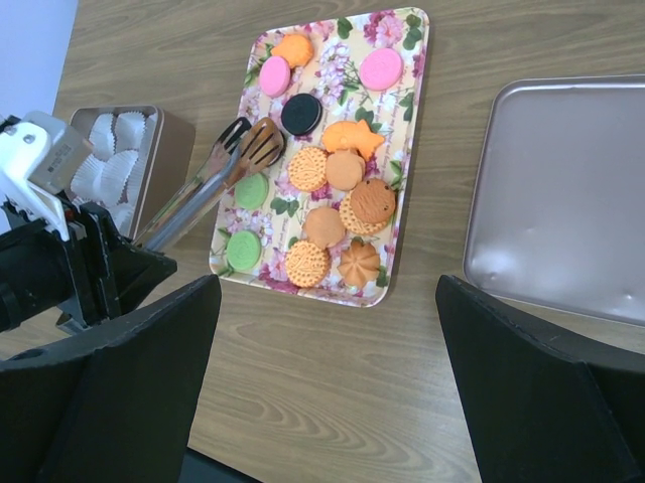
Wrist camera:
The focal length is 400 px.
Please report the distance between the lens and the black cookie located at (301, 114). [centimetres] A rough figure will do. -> 42 centimetres
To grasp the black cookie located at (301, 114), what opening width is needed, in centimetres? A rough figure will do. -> 5 centimetres
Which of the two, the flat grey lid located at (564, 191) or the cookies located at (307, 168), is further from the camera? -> the cookies
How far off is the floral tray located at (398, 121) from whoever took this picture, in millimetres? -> 383 millimetres
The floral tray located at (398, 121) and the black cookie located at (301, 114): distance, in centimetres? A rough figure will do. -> 11 centimetres
